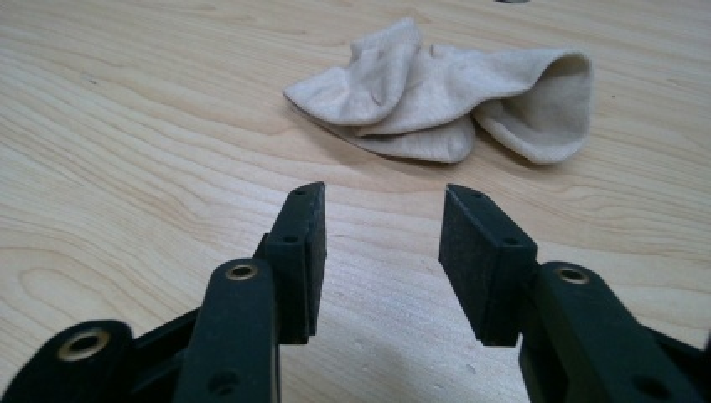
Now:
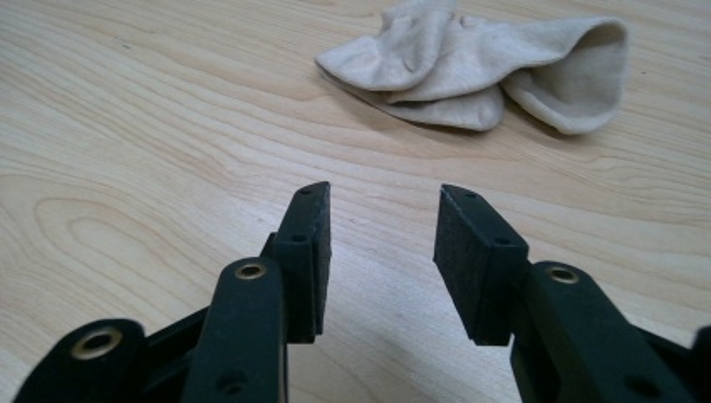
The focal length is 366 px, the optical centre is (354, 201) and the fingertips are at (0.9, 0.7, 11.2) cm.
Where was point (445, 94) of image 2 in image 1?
[412, 128]
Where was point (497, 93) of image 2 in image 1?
[466, 123]
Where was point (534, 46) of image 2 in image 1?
[501, 77]
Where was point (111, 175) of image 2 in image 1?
[69, 220]
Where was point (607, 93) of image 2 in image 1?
[576, 122]
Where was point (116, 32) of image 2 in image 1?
[84, 67]
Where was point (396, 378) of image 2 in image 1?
out of view
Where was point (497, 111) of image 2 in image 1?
[467, 142]
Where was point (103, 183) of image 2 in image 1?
[59, 229]
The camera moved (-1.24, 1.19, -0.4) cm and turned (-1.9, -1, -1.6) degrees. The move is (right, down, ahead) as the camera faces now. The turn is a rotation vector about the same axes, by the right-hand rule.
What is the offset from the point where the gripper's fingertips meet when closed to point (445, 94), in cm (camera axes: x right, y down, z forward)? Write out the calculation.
Same point in image 1: (412, 128)
Lens distortion: small
With the camera's turn undone = (412, 128) rotated by (1.9, 1, 1.6) degrees = (421, 117)
Shift in x = 421 − 445 = -24 px
Pixels from centre = 421 − 354 = 67 px
Depth = (focal length × move right − pixels from centre × move ahead) ÷ shift = (366 × (-1.24) − 67 × (-0.4)) ÷ (-24) = (-453.84 − (-26.8)) ÷ (-24) = -427.04 ÷ (-24) = 17.8 cm
Right of the camera = (x − centre x) × depth ÷ focal length = (445 − 354) × 17.8 ÷ 366 = 4.4 cm
Down from the camera = (y − centre y) × depth ÷ focal length = (94 − 201) × 17.8 ÷ 366 = -5.2 cm
Offset = (right, down, depth) − fingertips = (4.4, -5.2, 17.8) − (0.9, 0.7, 11.2) = (3.5, -5.9, 6.6) cm
Would closing now pinch that exact spot? no
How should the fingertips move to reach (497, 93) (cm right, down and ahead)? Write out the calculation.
Same point in image 1: (466, 123)
Lens distortion: small
With the camera's turn undone = (466, 123) rotated by (1.9, 1, 1.6) degrees = (476, 113)
Shift in x = 476 − 497 = -21 px
Pixels from centre = 476 − 354 = 122 px
Depth = (focal length × move right − pixels from centre × move ahead) ÷ shift = (366 × (-1.24) − 122 × (-0.4)) ÷ (-21) = (-453.84 − (-48.8)) ÷ (-21) = -405.04 ÷ (-21) = 19.3 cm
Right of the camera = (x − centre x) × depth ÷ focal length = (497 − 354) × 19.3 ÷ 366 = 7.5 cm
Down from the camera = (y − centre y) × depth ÷ focal length = (93 − 201) × 19.3 ÷ 366 = -5.7 cm
Offset = (right, down, depth) − fingertips = (7.5, -5.7, 19.3) − (0.9, 0.7, 11.2) = (6.6, -6.4, 8.1) cm
Would closing now pinch that exact spot? no
